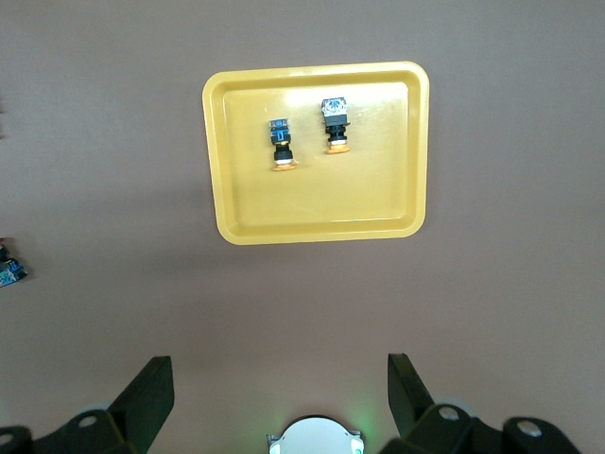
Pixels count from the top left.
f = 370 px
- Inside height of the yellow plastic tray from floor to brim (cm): 2.3
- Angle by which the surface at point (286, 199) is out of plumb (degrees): 89
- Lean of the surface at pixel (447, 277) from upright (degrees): 90
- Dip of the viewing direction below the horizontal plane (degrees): 75
